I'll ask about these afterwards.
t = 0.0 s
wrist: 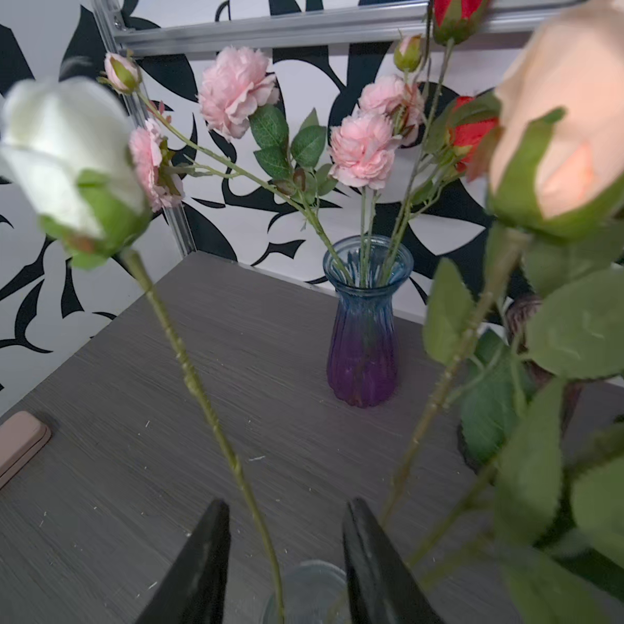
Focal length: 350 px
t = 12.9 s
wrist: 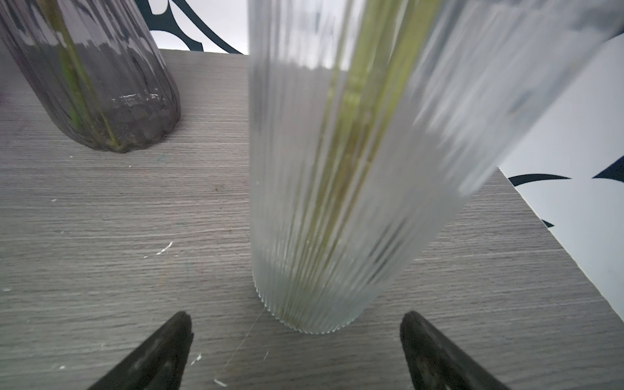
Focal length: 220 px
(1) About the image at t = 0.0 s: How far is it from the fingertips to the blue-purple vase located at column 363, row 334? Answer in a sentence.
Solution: The gap between the jaw tips and the blue-purple vase located at column 363, row 334 is about 13.3 inches.
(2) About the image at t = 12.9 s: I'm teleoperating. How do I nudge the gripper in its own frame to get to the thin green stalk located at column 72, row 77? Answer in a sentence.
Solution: The hand-frame displacement from the fingertips to the thin green stalk located at column 72, row 77 is 6.3 inches left, 3.5 inches up and 4.5 inches forward.
